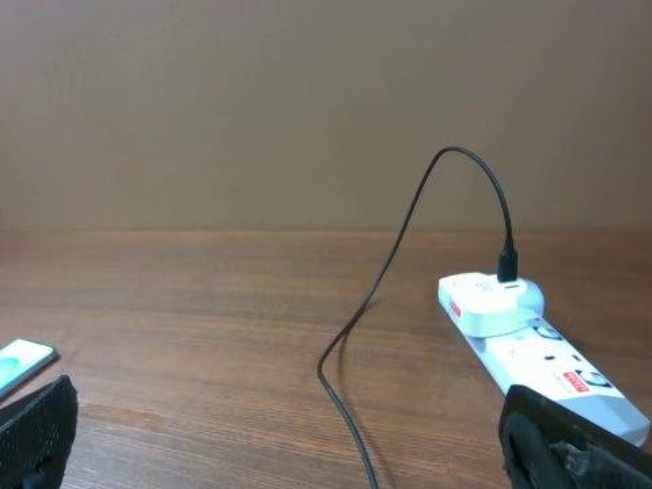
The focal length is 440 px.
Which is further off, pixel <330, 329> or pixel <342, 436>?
pixel <330, 329>
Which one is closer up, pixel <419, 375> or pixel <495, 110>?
pixel <419, 375>
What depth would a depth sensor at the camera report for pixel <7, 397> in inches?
14.9 inches
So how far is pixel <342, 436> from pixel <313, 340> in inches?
4.6 inches
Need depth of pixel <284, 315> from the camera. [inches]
18.2 inches
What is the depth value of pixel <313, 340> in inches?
16.5 inches
